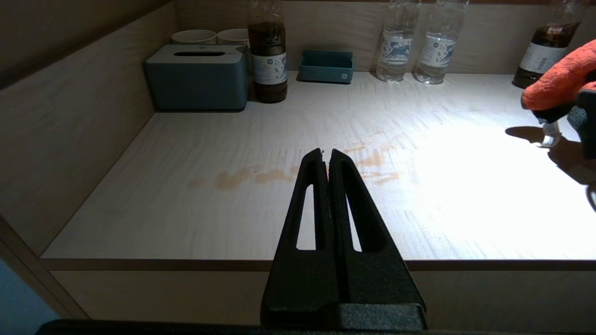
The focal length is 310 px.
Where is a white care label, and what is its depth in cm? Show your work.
Pixel: (267, 65)
Opposite edges: (253, 70), (285, 68)
Size in pixels = √((285 − 253)² + (70 − 68)²) = 32 px
Actual size ≈ 5.7 cm
Distance from the camera = focal length × actual size / size in pixels = 310 × 5.7 / 32 = 55.2 cm
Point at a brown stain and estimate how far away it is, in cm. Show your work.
Pixel: (228, 182)
Opposite edges: (215, 183), (252, 175)
Size in pixels = √((252 − 215)² + (183 − 175)²) = 38 px
Actual size ≈ 4.9 cm
Distance from the camera = focal length × actual size / size in pixels = 310 × 4.9 / 38 = 40.0 cm
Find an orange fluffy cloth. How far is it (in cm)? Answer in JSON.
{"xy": [559, 97], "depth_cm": 40.6}
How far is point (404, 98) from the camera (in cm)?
61.2
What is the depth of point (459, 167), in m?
0.43
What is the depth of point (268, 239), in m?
0.33
